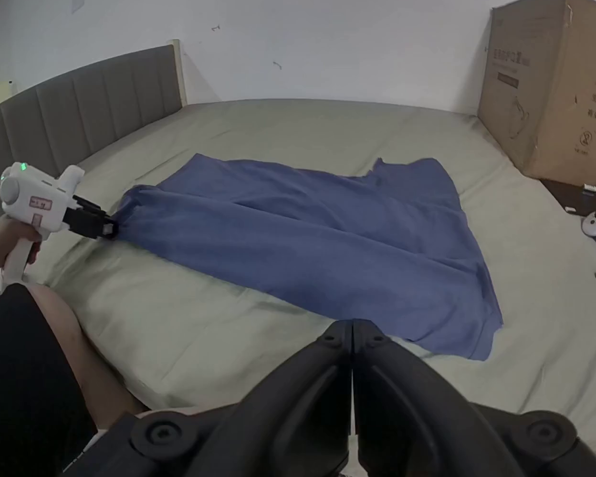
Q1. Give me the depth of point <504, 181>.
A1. 18.9 in

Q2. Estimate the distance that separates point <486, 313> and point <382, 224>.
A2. 7.8 in

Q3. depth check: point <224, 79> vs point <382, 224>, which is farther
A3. point <224, 79>

